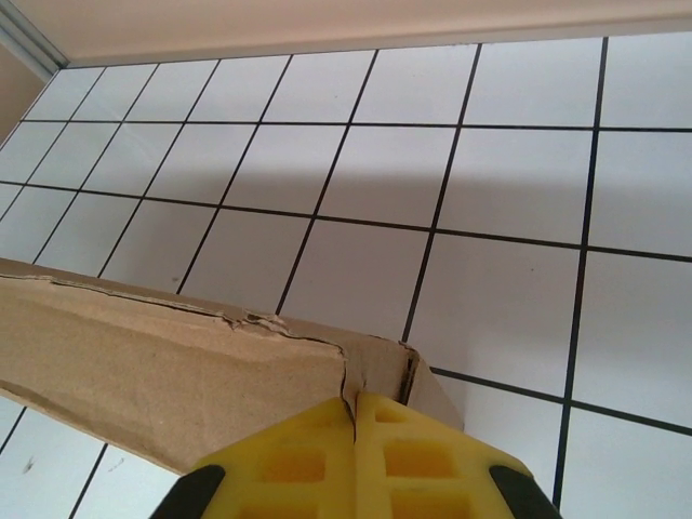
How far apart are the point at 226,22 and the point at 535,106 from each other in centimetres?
36.9

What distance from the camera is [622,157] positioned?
295mm

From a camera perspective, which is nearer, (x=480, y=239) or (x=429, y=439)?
(x=429, y=439)

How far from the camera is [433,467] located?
0.071 meters

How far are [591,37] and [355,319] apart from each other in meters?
0.304

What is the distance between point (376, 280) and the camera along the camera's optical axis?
1.017ft

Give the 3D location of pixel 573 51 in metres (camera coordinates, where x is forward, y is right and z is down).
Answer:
(0.349, 0.188, -0.175)

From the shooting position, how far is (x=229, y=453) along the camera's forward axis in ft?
0.220

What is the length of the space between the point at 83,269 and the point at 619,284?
44.9 centimetres

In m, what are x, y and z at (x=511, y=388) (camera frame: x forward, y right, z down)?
(0.251, 0.098, 0.074)

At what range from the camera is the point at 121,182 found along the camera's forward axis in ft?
1.496

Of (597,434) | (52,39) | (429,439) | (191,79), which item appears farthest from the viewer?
(52,39)

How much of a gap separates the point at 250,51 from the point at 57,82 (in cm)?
32.3

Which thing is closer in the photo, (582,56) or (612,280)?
(612,280)

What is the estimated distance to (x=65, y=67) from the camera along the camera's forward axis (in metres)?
0.659

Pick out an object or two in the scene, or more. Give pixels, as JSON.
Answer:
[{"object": "box", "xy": [162, 369]}]

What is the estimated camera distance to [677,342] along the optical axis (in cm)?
23.6

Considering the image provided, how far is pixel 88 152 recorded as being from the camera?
50.1 centimetres
